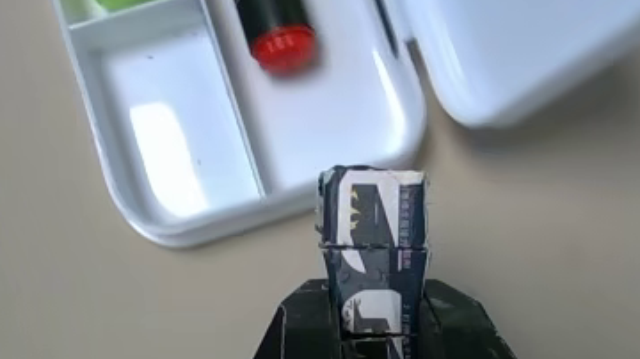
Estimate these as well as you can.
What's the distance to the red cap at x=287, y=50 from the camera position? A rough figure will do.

7 in from the camera.

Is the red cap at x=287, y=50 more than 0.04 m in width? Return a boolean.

false

